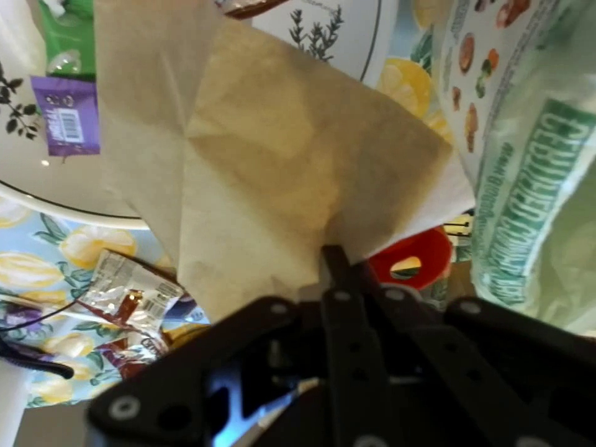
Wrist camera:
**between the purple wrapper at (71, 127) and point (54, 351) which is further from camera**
Point (54, 351) is the farther one.

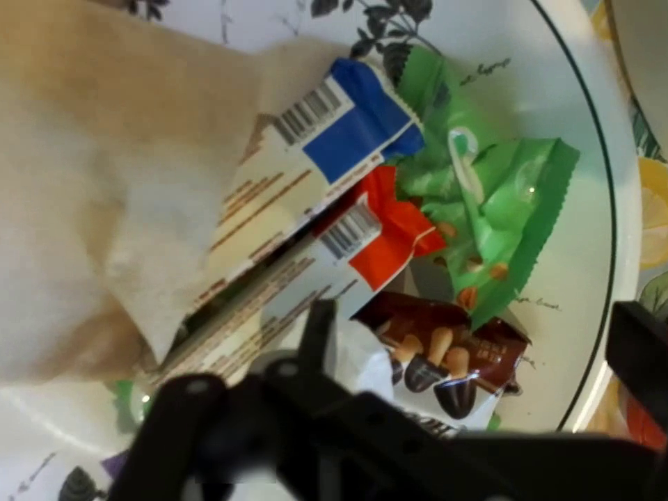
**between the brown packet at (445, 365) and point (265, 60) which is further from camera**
The brown packet at (445, 365) is the farther one.

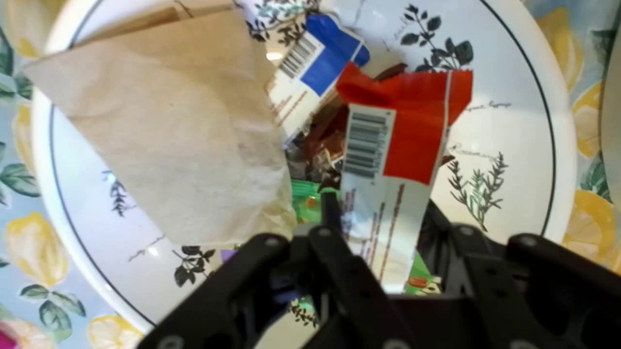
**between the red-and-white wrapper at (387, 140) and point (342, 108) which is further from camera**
Point (342, 108) is the farther one.

